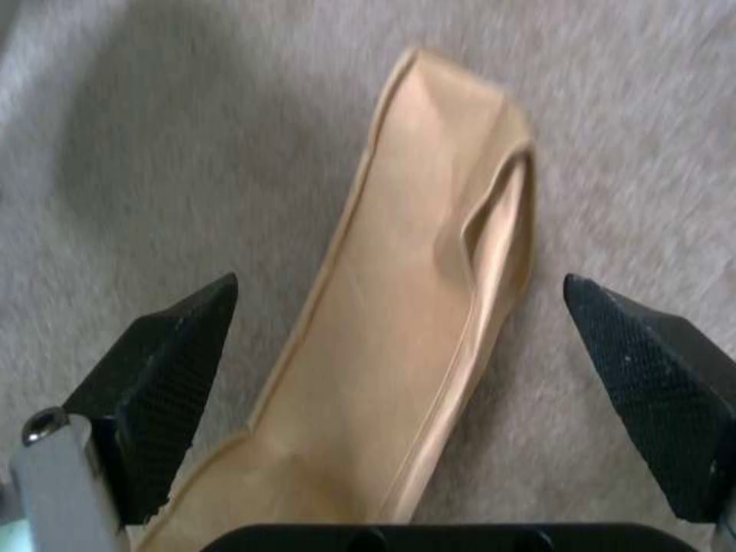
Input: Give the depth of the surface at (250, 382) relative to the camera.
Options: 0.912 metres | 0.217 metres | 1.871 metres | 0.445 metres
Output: 0.217 metres
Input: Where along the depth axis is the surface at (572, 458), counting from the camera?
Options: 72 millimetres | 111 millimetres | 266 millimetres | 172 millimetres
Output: 172 millimetres
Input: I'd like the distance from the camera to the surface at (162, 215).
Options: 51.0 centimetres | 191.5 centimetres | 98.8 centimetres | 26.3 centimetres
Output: 26.3 centimetres
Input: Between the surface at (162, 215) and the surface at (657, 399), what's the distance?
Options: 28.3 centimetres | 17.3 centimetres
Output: 28.3 centimetres
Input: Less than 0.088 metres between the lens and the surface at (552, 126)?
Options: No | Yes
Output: No
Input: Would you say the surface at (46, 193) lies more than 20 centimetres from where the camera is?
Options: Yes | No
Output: Yes
